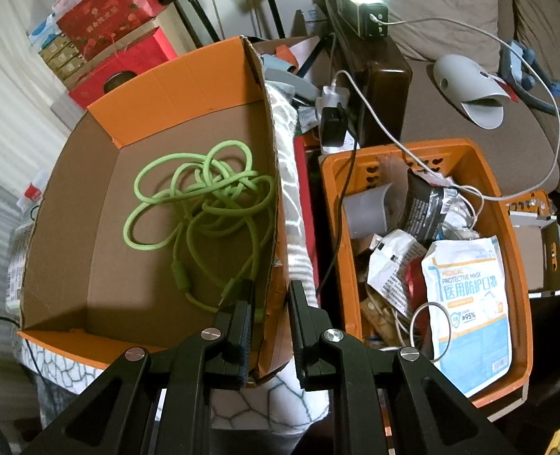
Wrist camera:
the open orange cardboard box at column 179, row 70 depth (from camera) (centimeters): 23
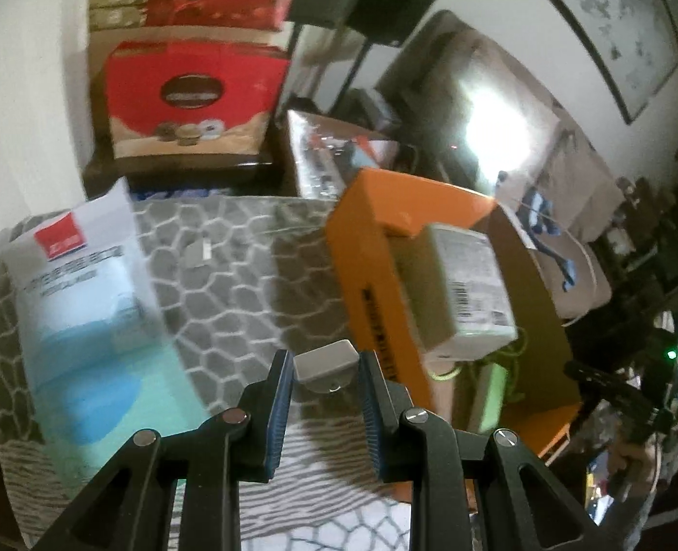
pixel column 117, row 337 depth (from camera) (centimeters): 18
